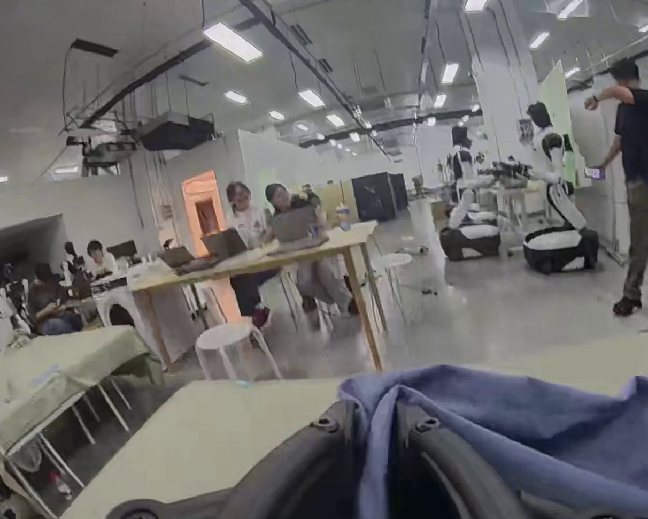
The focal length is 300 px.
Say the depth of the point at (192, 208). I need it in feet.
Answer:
24 feet
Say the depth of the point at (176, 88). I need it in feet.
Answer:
21 feet
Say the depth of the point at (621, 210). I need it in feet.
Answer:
6 feet
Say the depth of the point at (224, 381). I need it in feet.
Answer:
3 feet
